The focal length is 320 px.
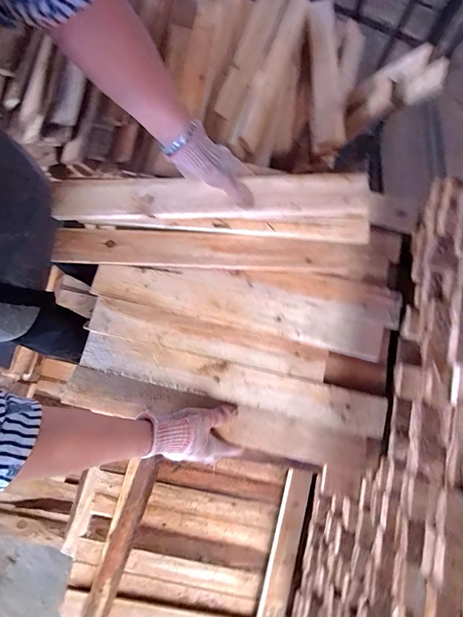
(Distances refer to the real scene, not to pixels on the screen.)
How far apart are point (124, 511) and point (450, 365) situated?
2.440ft

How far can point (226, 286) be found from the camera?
1.820 feet

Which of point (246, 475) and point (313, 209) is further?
point (246, 475)

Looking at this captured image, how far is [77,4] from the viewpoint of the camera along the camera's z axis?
0.976ft

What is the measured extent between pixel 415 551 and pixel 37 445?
47.9 cm

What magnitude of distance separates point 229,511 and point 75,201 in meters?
0.773

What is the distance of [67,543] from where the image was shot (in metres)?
0.965

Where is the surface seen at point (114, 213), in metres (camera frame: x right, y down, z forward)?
(-0.190, -0.154, 0.523)

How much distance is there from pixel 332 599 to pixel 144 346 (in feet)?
1.909

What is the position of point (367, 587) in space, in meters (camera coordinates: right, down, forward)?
(0.207, 0.424, 0.493)

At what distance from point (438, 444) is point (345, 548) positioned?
31.1cm

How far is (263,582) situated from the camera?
0.756 m

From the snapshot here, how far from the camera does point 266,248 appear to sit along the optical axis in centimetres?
55.8

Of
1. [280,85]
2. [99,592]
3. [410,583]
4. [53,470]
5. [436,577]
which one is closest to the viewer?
[53,470]

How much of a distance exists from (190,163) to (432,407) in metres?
0.491

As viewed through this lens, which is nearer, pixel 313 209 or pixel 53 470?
pixel 53 470

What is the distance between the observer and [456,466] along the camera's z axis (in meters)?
0.389

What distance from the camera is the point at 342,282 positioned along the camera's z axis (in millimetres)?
561

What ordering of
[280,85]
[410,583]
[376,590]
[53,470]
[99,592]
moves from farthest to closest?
[280,85]
[99,592]
[376,590]
[410,583]
[53,470]

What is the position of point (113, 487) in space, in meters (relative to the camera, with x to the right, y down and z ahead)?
(-0.291, 0.443, 0.800)

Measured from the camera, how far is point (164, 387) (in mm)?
521

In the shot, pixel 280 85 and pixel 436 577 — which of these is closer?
pixel 436 577

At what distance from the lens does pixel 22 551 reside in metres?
1.991
